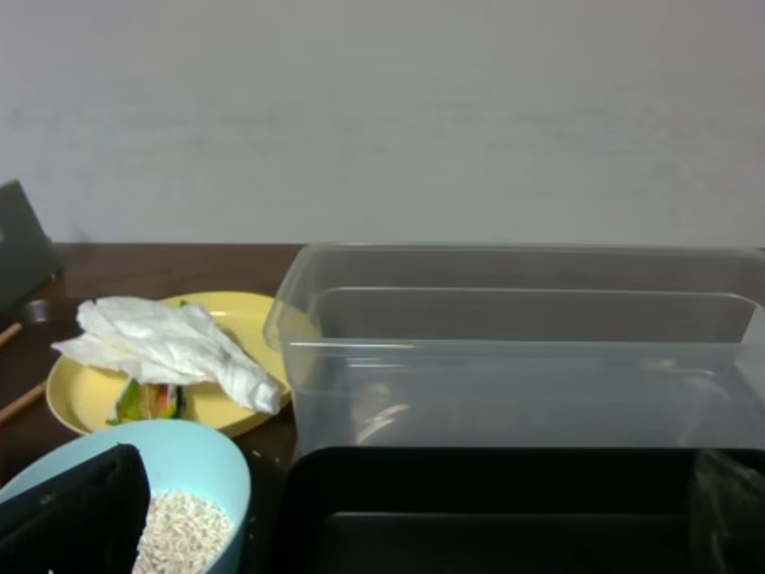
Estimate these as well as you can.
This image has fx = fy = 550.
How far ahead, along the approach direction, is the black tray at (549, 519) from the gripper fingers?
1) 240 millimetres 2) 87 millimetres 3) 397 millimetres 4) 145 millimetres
4)
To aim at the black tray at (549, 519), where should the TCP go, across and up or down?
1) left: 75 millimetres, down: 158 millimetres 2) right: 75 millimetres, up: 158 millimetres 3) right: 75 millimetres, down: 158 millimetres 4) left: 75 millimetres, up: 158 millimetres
3)
